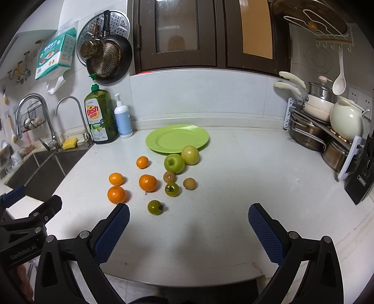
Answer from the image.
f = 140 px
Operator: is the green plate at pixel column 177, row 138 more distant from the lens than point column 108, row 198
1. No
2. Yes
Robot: 2. Yes
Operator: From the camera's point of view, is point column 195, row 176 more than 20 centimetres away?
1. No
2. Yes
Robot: 2. Yes
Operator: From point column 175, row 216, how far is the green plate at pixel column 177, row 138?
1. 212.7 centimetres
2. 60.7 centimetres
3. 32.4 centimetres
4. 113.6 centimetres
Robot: 3. 32.4 centimetres
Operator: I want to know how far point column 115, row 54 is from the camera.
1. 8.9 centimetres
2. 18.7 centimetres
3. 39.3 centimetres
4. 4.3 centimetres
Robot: 3. 39.3 centimetres
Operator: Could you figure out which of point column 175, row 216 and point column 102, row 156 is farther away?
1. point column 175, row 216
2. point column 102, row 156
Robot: 2. point column 102, row 156
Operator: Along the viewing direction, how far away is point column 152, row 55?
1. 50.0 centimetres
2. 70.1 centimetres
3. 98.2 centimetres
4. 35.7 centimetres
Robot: 1. 50.0 centimetres
